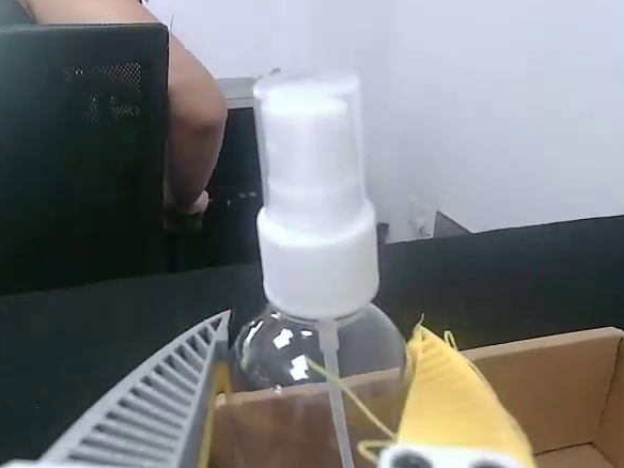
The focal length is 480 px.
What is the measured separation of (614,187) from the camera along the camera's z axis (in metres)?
0.814

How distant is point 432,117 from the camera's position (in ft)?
4.267

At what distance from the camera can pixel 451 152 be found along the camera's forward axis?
1246 millimetres

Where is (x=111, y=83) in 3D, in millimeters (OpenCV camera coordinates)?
(-197, -148, 472)

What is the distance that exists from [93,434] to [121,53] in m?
0.463

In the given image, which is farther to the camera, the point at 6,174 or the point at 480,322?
the point at 6,174

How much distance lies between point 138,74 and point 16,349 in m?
0.310

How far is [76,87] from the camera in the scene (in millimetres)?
458

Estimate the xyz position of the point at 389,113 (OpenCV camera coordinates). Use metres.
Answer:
(0.238, -0.370, 1.508)

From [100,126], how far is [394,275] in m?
0.336

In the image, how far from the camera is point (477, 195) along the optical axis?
1.173 metres

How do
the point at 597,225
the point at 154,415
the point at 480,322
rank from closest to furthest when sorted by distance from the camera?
the point at 154,415, the point at 480,322, the point at 597,225

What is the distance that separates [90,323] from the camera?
0.293m

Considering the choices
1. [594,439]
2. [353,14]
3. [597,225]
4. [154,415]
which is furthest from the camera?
[353,14]

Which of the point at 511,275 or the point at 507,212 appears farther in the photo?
the point at 507,212

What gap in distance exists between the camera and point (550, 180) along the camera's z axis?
0.948 meters

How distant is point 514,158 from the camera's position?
1.032 meters

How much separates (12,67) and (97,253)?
0.705 ft

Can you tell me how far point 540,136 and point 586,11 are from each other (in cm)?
22.8

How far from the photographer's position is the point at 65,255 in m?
0.537

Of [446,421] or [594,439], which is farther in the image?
[594,439]

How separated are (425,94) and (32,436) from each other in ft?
4.152

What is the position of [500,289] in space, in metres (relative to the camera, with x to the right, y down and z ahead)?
(0.124, 0.036, 0.327)
